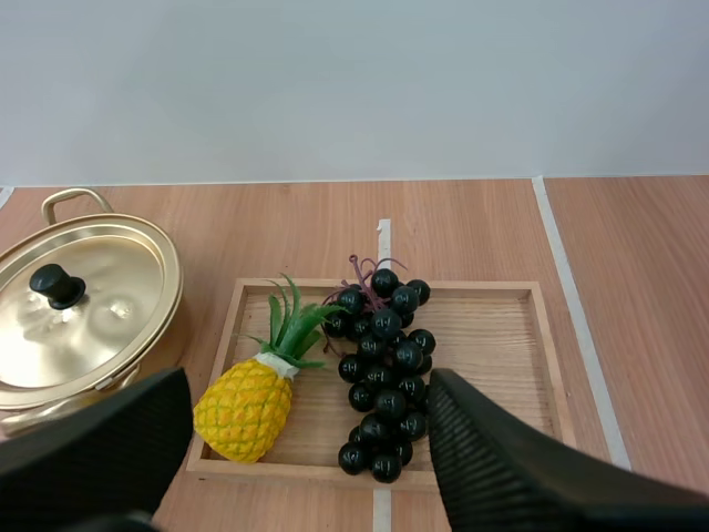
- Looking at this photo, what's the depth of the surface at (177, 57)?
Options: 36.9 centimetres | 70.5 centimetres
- 36.9 centimetres
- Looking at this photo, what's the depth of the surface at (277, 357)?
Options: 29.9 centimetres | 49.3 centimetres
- 29.9 centimetres
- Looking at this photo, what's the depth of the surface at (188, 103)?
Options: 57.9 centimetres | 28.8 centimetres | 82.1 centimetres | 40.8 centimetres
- 40.8 centimetres
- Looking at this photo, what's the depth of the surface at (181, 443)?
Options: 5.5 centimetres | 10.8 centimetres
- 10.8 centimetres
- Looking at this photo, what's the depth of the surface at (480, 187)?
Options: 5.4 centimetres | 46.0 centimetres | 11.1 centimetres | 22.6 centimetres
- 46.0 centimetres
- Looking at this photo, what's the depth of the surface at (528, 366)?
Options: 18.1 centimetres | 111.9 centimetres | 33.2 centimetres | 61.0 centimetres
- 33.2 centimetres
